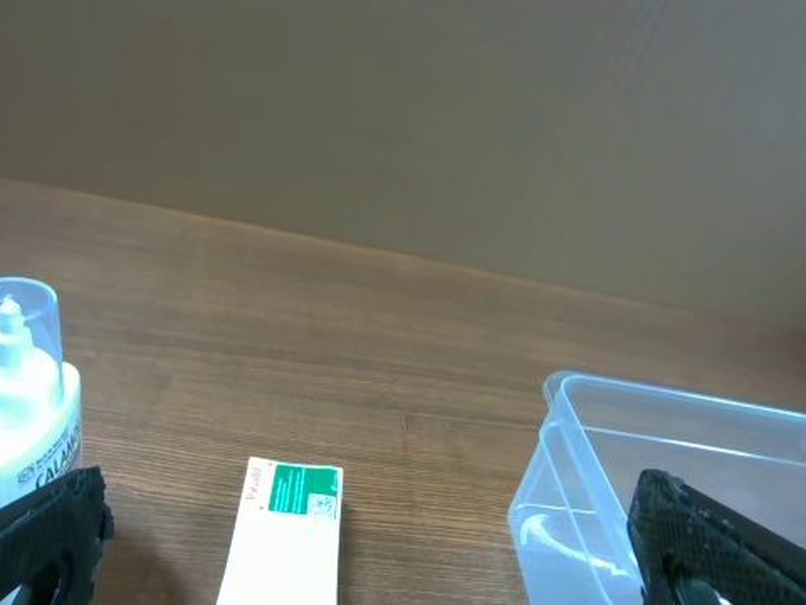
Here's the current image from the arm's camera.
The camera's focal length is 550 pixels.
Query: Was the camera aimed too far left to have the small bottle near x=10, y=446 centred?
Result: No
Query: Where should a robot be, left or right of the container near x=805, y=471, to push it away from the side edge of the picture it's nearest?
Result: Right
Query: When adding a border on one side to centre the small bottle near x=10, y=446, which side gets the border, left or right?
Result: Left
